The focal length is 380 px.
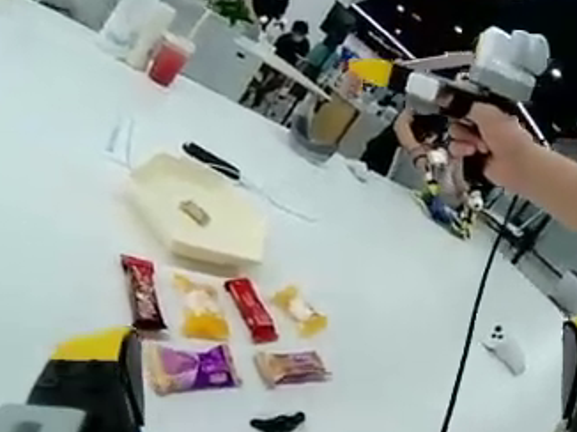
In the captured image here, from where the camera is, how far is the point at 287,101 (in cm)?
429.7

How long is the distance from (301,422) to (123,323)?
0.185 metres

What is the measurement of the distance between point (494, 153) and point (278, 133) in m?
0.901

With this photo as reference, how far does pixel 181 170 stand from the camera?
560 millimetres

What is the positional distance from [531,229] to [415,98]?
6.808ft

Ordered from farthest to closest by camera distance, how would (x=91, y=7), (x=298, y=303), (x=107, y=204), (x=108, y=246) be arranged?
(x=91, y=7)
(x=298, y=303)
(x=107, y=204)
(x=108, y=246)

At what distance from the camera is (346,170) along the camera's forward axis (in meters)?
1.288

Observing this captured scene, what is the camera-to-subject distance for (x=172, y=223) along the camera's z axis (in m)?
0.469

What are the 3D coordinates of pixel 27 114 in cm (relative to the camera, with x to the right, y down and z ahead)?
(-38.3, -12.3, 42.9)

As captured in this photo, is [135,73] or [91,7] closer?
[135,73]

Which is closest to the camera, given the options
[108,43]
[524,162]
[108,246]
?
[524,162]

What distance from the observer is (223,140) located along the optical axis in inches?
32.79

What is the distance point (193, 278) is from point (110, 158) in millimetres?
224

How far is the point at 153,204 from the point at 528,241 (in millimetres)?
2209

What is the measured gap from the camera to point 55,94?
51.5cm

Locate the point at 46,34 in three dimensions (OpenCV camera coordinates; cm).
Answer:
(-57.4, -37.2, 65.0)

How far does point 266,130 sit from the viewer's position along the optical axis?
43.77 inches

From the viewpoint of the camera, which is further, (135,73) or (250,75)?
(250,75)

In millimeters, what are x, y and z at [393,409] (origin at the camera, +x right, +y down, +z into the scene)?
(117, 243, 404)

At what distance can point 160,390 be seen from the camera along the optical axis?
0.904ft

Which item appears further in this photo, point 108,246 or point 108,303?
point 108,246

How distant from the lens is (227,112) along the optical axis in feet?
3.343

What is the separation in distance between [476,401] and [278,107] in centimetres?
413.1
